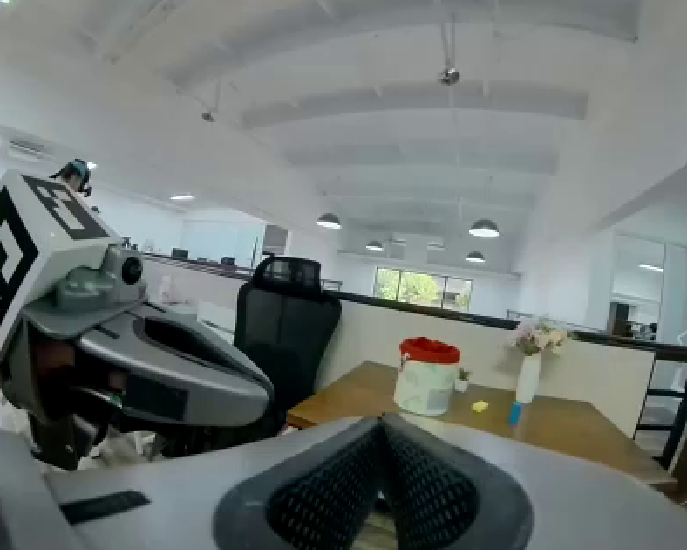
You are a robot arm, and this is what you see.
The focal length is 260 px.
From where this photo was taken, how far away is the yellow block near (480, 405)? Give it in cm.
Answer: roughly 71.7 centimetres
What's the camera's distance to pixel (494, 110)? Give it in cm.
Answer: roughly 280.6 centimetres
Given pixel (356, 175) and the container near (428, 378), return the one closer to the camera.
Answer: the container near (428, 378)
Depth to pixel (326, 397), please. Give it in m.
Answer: roughly 0.743 metres
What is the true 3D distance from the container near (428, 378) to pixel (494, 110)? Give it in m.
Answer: roughly 3.691 metres
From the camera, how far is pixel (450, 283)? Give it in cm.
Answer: roughly 553.8 centimetres
